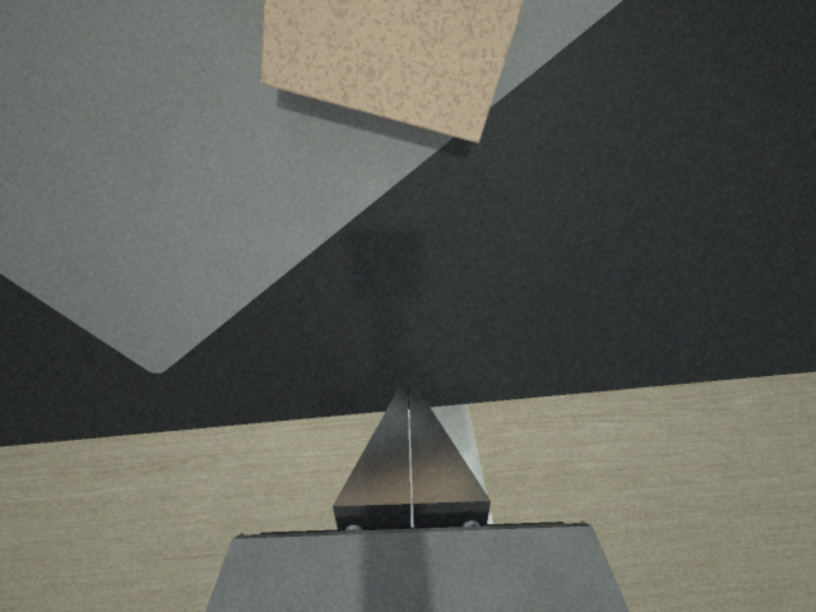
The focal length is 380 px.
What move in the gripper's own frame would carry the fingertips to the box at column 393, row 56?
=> Left by 0.005 meters; up by 0.132 meters; forward by 0.072 meters
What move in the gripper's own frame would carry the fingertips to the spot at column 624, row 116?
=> Right by 0.126 meters; up by 0.105 meters; forward by 0.110 meters
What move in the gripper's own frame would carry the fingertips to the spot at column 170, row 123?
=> Left by 0.130 meters; up by 0.103 meters; forward by 0.107 meters
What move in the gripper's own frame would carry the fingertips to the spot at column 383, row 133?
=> Left by 0.012 meters; up by 0.097 meters; forward by 0.107 meters
